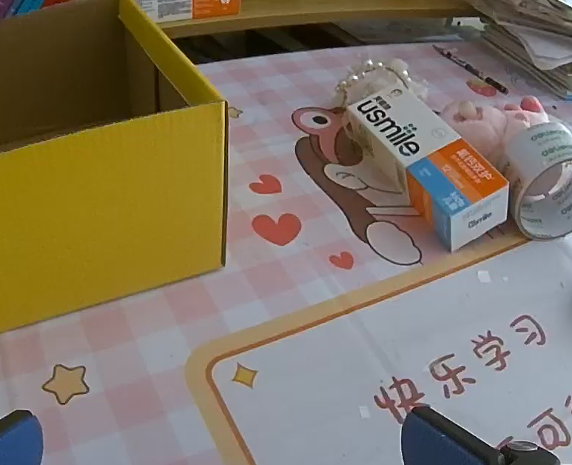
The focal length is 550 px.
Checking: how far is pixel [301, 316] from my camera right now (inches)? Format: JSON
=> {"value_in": 12.9}
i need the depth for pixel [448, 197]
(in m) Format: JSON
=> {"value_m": 0.366}
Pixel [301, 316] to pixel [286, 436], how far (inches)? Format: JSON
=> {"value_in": 3.2}
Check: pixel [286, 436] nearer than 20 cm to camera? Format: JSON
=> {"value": false}
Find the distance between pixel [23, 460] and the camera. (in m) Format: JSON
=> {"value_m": 0.109}
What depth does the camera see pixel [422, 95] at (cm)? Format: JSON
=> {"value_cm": 50.7}
